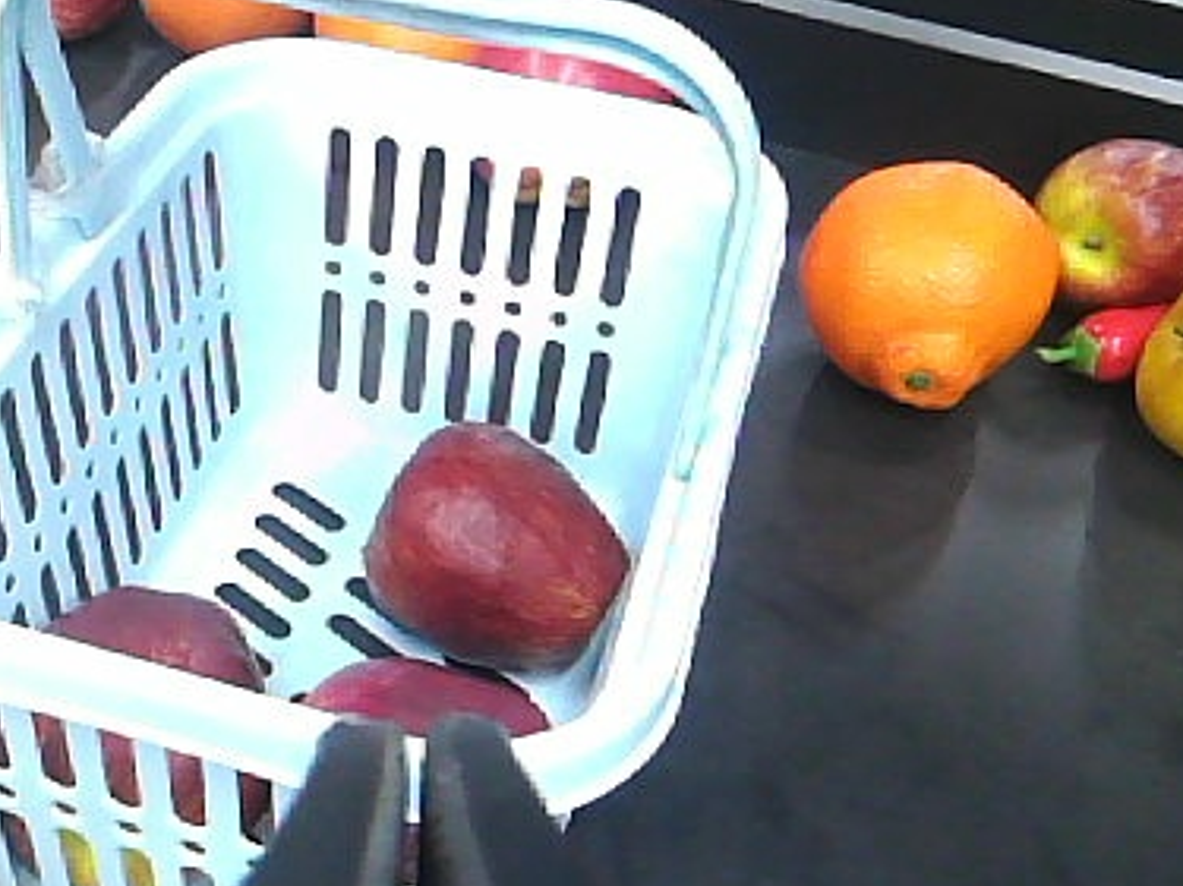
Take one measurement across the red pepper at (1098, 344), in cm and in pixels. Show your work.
True span ~ 4.2 cm
Opposite edges: (1039, 350), (1145, 341)
Span in the image = sqrt((1145 - 1039)**2 + (350 - 341)**2) = 106 px
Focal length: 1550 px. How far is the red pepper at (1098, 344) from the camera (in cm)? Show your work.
Distance = focal length * true span / span in the image = 1550 * 4.2 / 106 = 61.4 cm
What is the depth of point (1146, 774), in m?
0.50
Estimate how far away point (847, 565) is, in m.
0.56
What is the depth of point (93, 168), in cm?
43.3
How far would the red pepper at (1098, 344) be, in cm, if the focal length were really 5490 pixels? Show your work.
Distance = focal length * true span / span in the image = 5490 * 4.2 / 106 = 217.5 cm
